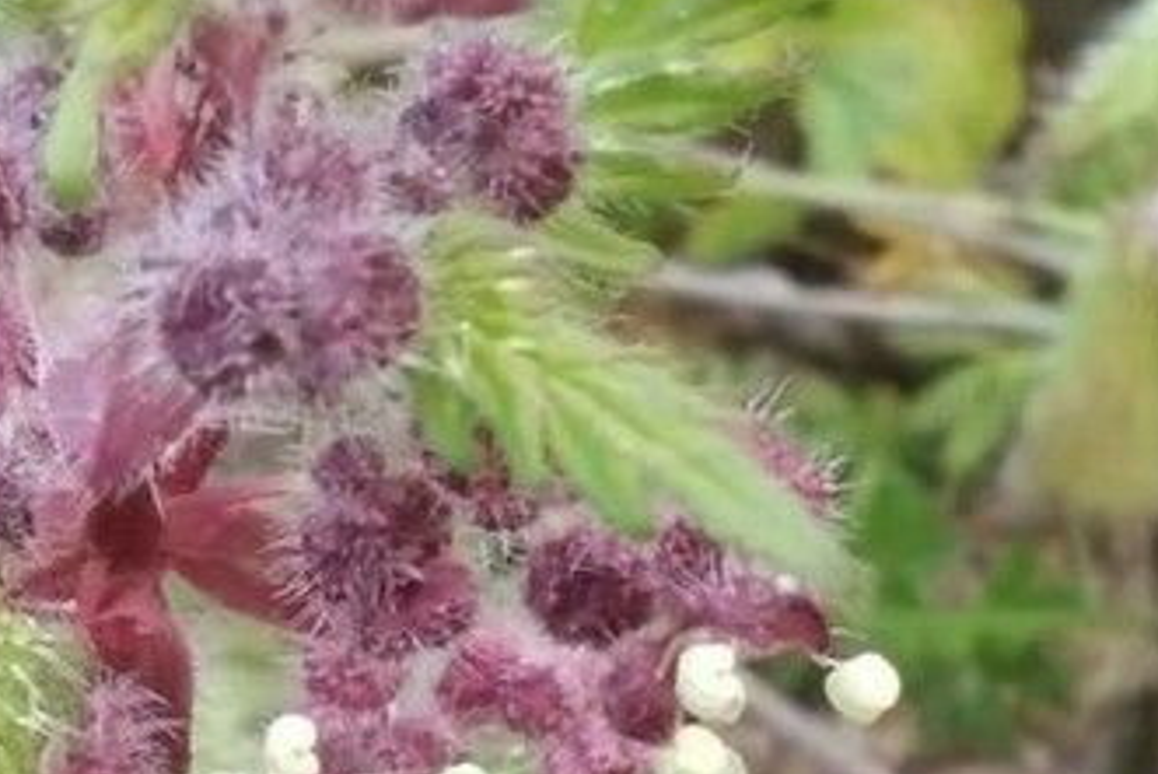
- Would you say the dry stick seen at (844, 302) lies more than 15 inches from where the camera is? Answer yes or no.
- No.
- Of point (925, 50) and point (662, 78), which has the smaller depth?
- Point (662, 78).
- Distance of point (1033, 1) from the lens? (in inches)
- 10.5 inches.
